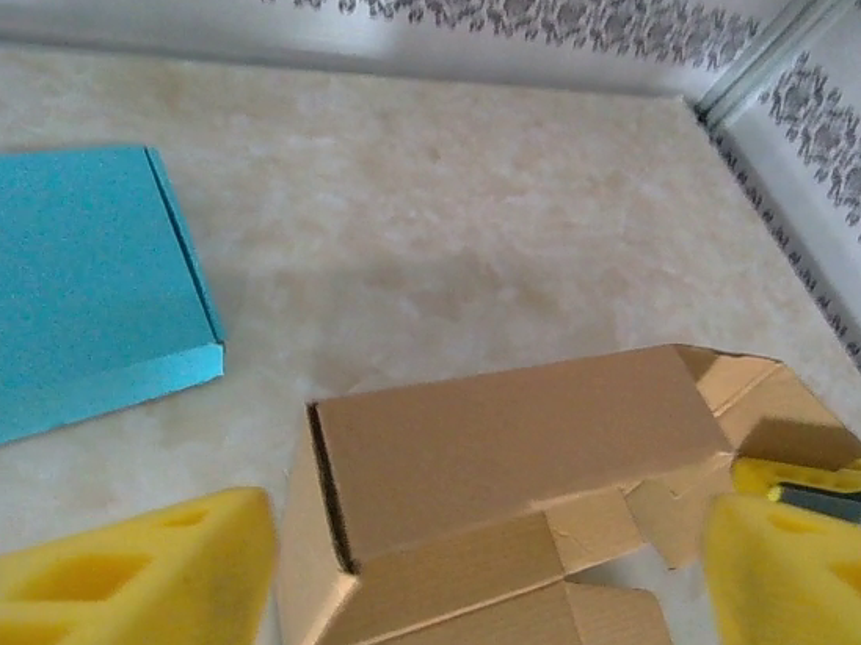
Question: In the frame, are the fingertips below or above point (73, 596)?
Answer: above

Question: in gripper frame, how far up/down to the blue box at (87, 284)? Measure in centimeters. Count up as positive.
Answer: -5.0

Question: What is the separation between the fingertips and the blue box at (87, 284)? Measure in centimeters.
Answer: 27.5

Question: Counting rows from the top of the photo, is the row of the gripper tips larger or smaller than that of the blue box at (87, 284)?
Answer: larger

